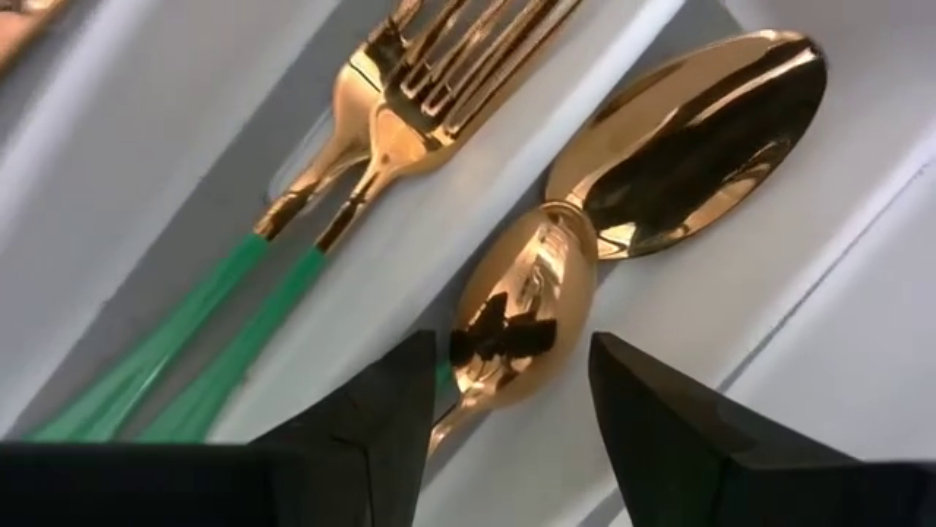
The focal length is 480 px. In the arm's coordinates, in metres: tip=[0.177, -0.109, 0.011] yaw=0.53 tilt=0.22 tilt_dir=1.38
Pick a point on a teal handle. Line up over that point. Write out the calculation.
Teal handle: at (85, 423)
Going straight down, the gripper lands at: (516, 347)
Gap right in the picture ≈ -0.101 m
Gap up in the picture ≈ -0.018 m
Picture right, in the arm's axes = (cos(yaw), sin(yaw)) = (cos(0.53), sin(0.53)) = (0.863, 0.506)
Picture up, in the arm's axes = (-sin(yaw), cos(yaw)) = (-0.506, 0.863)
Move = gap right × picture right + gap up × picture up = -0.101 × (0.863, 0.506) + (-0.018) × (-0.506, 0.863) = (-0.078, -0.067) m
Target = tip + move = (0.177, -0.109) + (-0.078, -0.067) = (0.099, -0.176) m
Distance to move = √((-0.078)² + (-0.067)²) = 0.103 m
Lined up to begin with (within 0.02 m)? 0.103 ≥ 0.02, so no
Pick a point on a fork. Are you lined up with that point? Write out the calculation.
Fork: at (443, 95)
Going straight down, the gripper lands at: (516, 347)
Gap right in the picture ≈ -0.016 m
Gap up in the picture ≈ 0.057 m
Picture right, in the arm's axes = (cos(yaw), sin(yaw)) = (cos(0.53), sin(0.53)) = (0.863, 0.506)
Picture up, in the arm's axes = (-sin(yaw), cos(yaw)) = (-0.506, 0.863)
Move = gap right × picture right + gap up × picture up = -0.016 × (0.863, 0.506) + 0.057 × (-0.506, 0.863) = (-0.043, 0.041) m
Target = tip + move = (0.177, -0.109) + (-0.043, 0.041) = (0.134, -0.068) m
Distance to move = √((-0.043)² + 0.041²) = 0.059 m
Lined up (within 0.02 m)? 0.059 ≥ 0.02, so no
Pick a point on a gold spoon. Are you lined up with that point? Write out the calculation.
Gold spoon: at (688, 138)
Going straight down, the gripper lands at: (516, 347)
Gap right in the picture ≈ 0.034 m
Gap up in the picture ≈ 0.047 m
Picture right, in the arm's axes = (cos(yaw), sin(yaw)) = (cos(0.53), sin(0.53)) = (0.863, 0.506)
Picture up, in the arm's axes = (-sin(yaw), cos(yaw)) = (-0.506, 0.863)
Move = gap right × picture right + gap up × picture up = 0.034 × (0.863, 0.506) + 0.047 × (-0.506, 0.863) = (0.006, 0.058) m
Target = tip + move = (0.177, -0.109) + (0.006, 0.058) = (0.183, -0.051) m
Distance to move = √(0.006² + 0.058²) = 0.058 m
Lined up (within 0.02 m)? 0.058 ≥ 0.02, so no
